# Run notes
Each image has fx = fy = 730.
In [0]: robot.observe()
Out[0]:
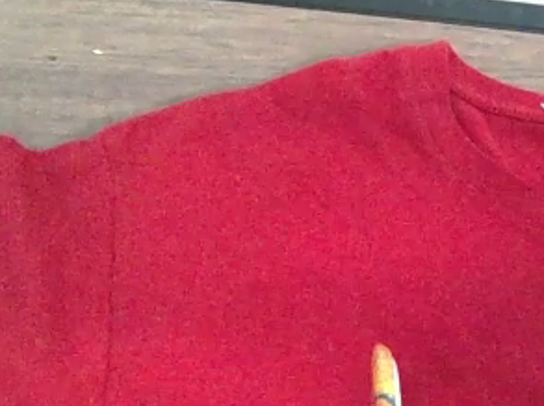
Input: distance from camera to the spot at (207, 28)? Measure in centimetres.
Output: 37.6 cm
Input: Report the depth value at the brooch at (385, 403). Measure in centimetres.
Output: 9.0 cm
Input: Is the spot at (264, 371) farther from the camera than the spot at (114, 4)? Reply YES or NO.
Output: NO
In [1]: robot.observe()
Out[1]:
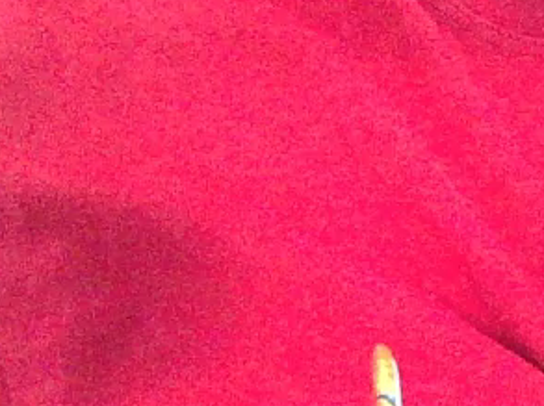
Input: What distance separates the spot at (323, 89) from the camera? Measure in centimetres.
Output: 20.3 cm
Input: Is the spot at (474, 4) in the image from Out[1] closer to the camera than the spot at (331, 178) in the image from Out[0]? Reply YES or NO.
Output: YES
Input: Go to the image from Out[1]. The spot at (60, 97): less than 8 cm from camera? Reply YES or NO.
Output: NO
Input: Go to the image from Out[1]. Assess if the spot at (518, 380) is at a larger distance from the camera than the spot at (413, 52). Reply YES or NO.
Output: NO
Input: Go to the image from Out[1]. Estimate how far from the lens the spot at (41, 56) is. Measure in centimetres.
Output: 20.8 cm
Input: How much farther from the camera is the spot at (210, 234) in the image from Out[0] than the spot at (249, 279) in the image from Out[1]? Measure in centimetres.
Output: 12.8 cm
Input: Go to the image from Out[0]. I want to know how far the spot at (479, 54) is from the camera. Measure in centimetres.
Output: 38.7 cm
